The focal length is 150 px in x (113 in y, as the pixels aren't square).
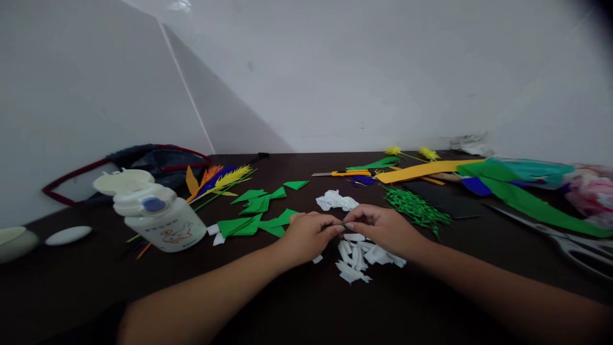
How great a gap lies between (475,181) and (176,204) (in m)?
0.696

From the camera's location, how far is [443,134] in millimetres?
759

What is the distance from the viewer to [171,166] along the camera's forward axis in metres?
0.480

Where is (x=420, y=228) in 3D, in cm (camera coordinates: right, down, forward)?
(22.8, 15.2, 29.8)

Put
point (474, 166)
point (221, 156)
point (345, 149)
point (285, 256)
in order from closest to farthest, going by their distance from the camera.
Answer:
point (285, 256), point (474, 166), point (345, 149), point (221, 156)

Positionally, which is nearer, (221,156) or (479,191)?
(479,191)

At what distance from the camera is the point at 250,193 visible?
437 millimetres

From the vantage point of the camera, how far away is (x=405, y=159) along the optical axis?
0.662m

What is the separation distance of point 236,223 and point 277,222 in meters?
0.087

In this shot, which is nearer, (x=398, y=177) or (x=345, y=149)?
(x=398, y=177)

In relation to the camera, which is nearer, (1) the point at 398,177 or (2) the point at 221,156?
(1) the point at 398,177

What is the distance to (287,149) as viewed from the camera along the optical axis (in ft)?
2.611

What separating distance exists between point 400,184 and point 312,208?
0.296 meters

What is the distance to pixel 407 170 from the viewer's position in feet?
1.718

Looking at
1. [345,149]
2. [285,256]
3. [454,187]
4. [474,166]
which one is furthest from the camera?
[345,149]

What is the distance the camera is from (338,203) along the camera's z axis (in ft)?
1.192

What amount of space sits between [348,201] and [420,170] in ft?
1.104

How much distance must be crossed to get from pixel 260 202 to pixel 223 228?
0.336 ft

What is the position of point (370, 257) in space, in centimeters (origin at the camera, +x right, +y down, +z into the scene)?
(10.1, 18.1, 23.5)

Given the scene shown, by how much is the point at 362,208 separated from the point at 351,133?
1.992 feet

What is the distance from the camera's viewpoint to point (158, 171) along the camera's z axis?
17.99 inches

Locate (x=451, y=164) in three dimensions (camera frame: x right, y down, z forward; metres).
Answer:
(0.497, -0.031, 0.513)

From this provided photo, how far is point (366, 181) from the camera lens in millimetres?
482
